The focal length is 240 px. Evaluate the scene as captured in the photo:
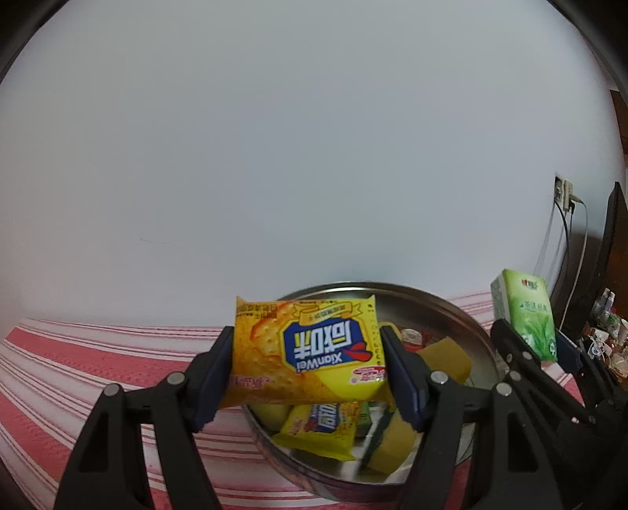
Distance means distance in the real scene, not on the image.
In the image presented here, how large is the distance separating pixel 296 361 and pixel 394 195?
0.31m

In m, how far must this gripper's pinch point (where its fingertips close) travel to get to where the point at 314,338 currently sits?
0.03

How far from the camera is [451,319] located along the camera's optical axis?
0.28 meters

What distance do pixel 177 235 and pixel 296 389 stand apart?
0.30 m

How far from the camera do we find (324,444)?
15.2cm

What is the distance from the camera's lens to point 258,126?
0.27 metres

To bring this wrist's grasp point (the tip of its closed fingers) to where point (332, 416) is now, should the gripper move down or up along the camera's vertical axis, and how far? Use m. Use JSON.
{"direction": "down", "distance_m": 0.092}

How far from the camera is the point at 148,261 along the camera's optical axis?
315 mm

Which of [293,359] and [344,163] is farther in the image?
[344,163]

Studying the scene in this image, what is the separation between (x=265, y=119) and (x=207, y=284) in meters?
0.25

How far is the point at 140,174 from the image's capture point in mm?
264

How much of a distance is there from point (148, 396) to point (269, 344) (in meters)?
0.06

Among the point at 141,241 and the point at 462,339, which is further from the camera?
the point at 141,241

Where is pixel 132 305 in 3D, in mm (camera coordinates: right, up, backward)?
(-304, -69, -336)

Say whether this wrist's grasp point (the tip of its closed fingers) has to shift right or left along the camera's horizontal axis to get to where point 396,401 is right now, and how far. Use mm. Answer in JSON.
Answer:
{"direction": "right", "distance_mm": 37}

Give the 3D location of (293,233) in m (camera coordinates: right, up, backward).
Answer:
(-0.020, 0.045, -0.339)

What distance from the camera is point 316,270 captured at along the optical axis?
0.37 m

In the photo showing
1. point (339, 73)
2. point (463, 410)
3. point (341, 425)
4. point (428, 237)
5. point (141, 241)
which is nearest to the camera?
point (463, 410)

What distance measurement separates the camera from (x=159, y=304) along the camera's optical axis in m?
0.34

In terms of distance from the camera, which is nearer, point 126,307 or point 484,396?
point 484,396

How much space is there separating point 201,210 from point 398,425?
0.33m

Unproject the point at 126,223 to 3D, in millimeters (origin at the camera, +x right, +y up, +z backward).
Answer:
(-273, 64, -285)

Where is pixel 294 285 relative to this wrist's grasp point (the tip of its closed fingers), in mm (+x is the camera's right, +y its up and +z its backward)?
(-20, 5, -240)

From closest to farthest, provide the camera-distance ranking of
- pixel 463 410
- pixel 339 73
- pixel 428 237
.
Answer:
pixel 463 410
pixel 339 73
pixel 428 237

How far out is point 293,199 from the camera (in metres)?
0.32

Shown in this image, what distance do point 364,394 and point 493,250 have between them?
0.53 metres

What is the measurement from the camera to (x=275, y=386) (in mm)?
93
